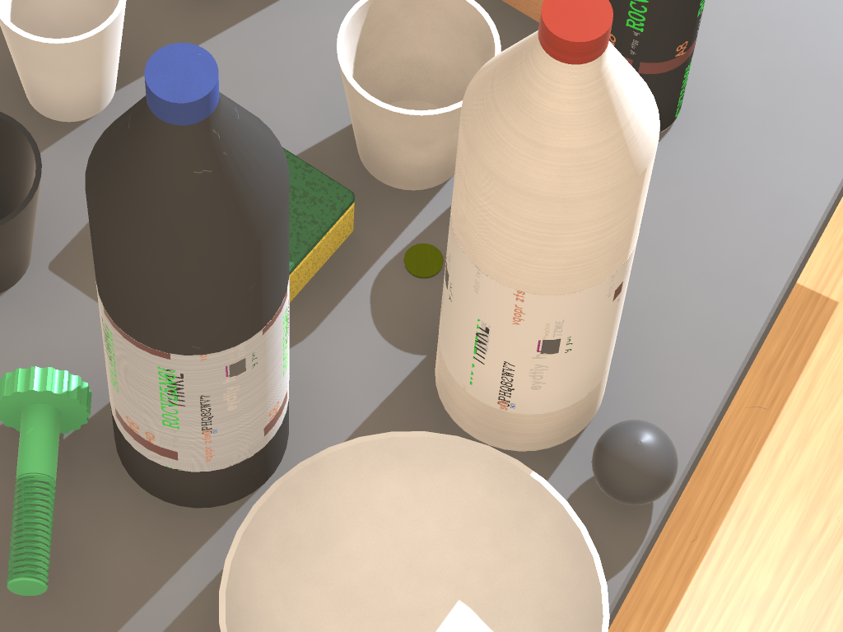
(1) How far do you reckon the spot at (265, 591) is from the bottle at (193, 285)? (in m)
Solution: 0.21 m
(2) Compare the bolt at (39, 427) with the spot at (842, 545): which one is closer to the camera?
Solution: The bolt at (39, 427)
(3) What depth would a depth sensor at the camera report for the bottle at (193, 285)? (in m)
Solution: 1.15 m
